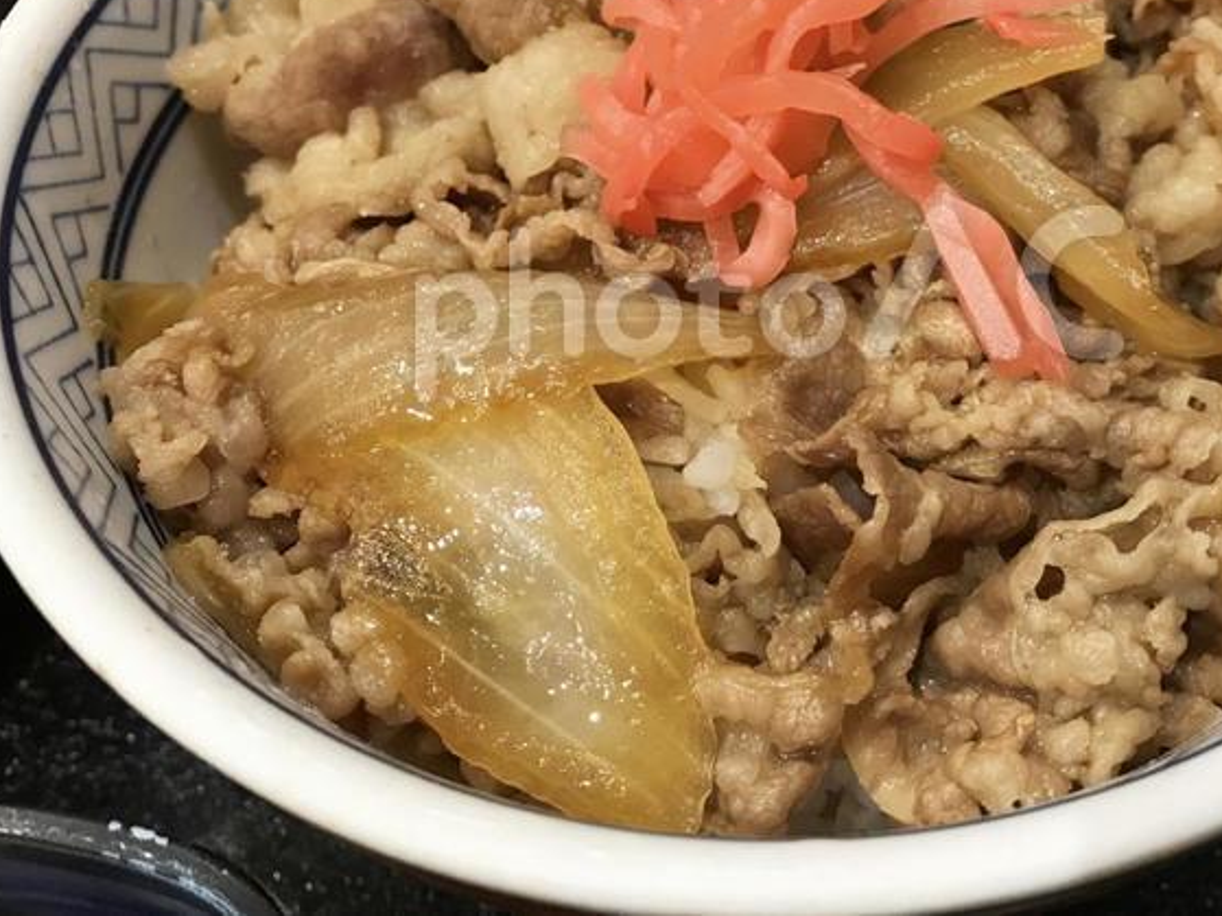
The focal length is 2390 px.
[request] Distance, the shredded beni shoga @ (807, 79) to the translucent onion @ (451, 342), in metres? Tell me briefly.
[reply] Just about 0.042 metres.
